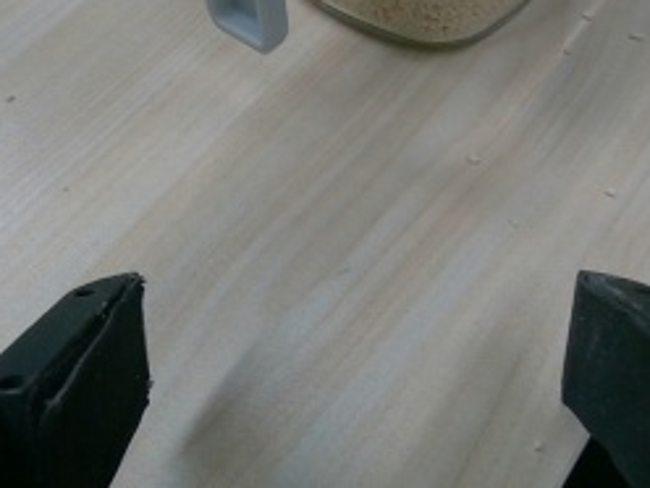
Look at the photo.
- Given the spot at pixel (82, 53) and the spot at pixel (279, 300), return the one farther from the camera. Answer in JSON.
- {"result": "spot at pixel (82, 53)"}
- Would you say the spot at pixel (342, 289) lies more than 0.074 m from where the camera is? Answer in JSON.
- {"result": true}
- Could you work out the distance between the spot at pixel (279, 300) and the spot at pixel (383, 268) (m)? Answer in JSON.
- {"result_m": 0.024}
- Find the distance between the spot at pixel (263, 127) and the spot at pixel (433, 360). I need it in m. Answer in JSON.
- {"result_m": 0.076}
